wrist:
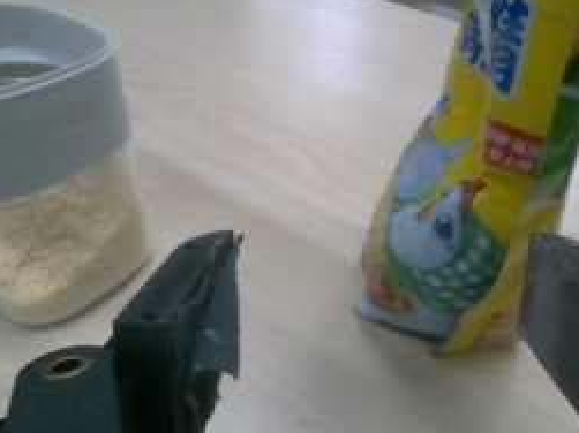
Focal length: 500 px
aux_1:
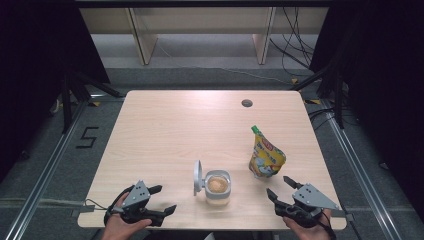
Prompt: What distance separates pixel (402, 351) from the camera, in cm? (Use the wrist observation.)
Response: 20.9

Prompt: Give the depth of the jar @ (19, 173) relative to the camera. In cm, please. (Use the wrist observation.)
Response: 16.5

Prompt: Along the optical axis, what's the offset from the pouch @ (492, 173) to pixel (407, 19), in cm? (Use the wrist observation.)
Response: 39.8

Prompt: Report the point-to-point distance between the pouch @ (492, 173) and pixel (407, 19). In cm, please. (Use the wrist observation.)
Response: 45.0

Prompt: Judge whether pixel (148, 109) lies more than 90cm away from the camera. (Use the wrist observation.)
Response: No.

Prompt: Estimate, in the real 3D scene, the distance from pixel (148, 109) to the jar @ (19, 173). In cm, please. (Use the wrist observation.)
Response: 20.5

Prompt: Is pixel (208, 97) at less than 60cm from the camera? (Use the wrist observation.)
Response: Yes.

